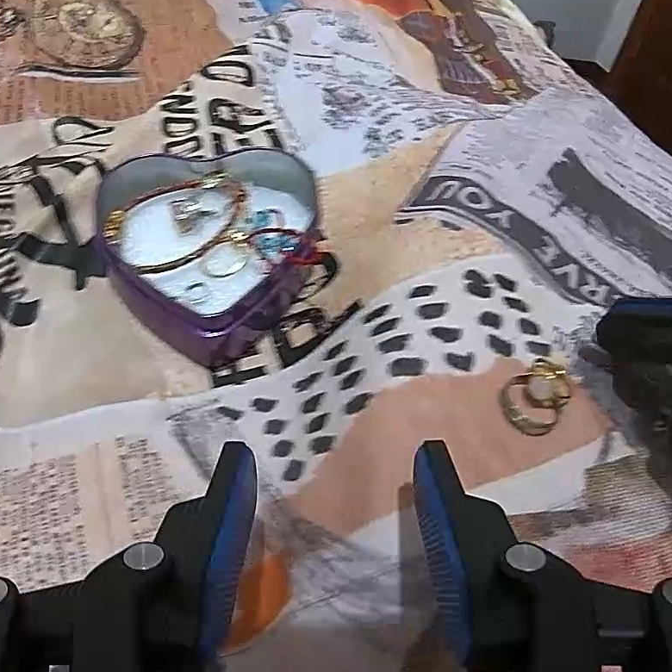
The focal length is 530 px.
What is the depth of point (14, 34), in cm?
36.0
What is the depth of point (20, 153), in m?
0.35
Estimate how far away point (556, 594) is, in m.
0.07
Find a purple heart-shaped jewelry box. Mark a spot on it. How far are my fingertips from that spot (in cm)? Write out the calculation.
Where the fingertips would meet: pixel (337, 462), depth ≈ 13.1 cm
Purple heart-shaped jewelry box: pixel (213, 339), depth ≈ 19.9 cm
Ahead = object depth − fingertip depth = 19.9 − 13.1 = 6.8 cm
Right of the fingertips ≈ -4.8 cm
Down from the fingertips ≈ -2.9 cm
Distance = √(ahead² + right² + down²) = √(6.8² + (-4.8)² + (-2.9)²) = 8.8 cm
